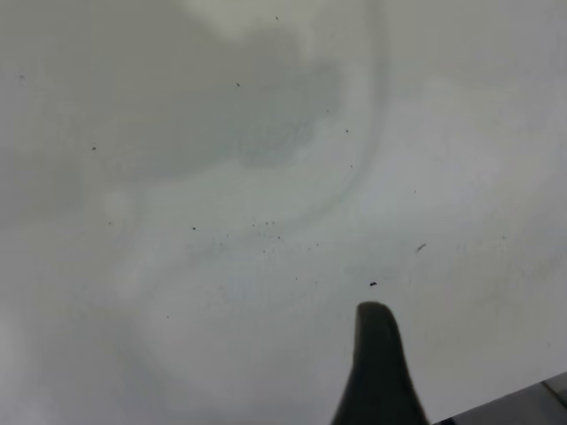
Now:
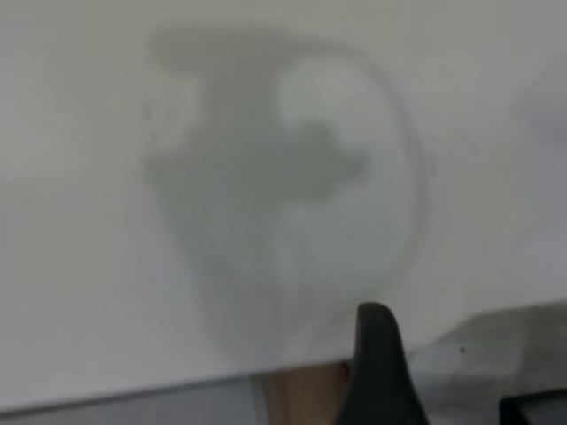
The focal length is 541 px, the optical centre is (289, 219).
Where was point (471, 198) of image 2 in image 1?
[415, 315]
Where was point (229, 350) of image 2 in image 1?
out of view
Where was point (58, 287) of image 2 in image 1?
out of view
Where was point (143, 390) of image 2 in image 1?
out of view
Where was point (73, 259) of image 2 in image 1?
out of view
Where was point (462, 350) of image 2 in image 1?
out of view
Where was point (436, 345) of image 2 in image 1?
out of view
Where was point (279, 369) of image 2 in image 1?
out of view
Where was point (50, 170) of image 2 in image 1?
out of view
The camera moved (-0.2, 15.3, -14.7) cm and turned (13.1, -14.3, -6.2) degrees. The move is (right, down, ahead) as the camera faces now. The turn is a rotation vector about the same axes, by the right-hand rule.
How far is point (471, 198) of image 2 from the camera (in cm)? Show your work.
In image 1: (415, 315)
Lens distortion: small
Without the rotation = (415, 315) rotated by (-13.1, 14.3, 6.2) degrees = (566, 492)
Parallax in y = 492 - 198 = 294 px
Pixels from centre = 492 - 219 = 273 px
Depth = (focal length * move down - pixels from centre * move ahead) / parallax = (541 * 15.3 - 273 * (-14.7)) / 294 = (8277.3 - (-4013.1)) / 294 = 12290.4 / 294 = 41.8 cm
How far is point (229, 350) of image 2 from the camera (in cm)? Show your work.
In image 1: out of view, so can't triangulate
Estimated depth: about 44.9 cm
